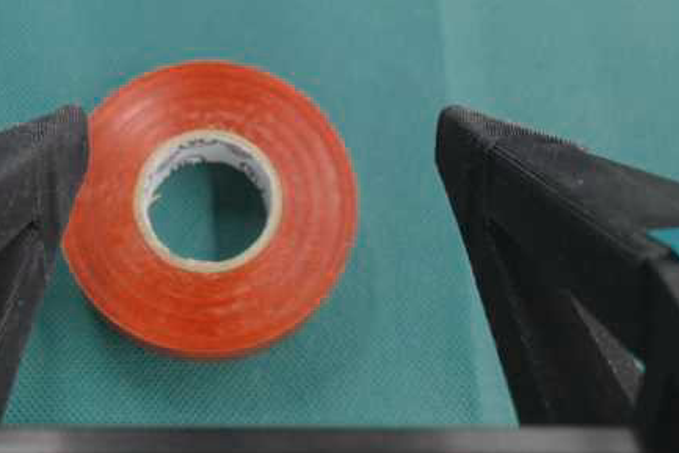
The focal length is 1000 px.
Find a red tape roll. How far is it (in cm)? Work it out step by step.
Pixel: (210, 112)
Endpoints: (182, 356), (247, 67)
Span in the image = sqrt((247 - 182)^2 + (356 - 67)^2) = 296 px
Physical span: about 7.2 cm
Distance = focal length * physical span / span in the image = 1000 * 7.2 / 296 = 24.3 cm
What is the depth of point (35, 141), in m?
0.142
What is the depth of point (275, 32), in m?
0.281
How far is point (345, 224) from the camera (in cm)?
23.8
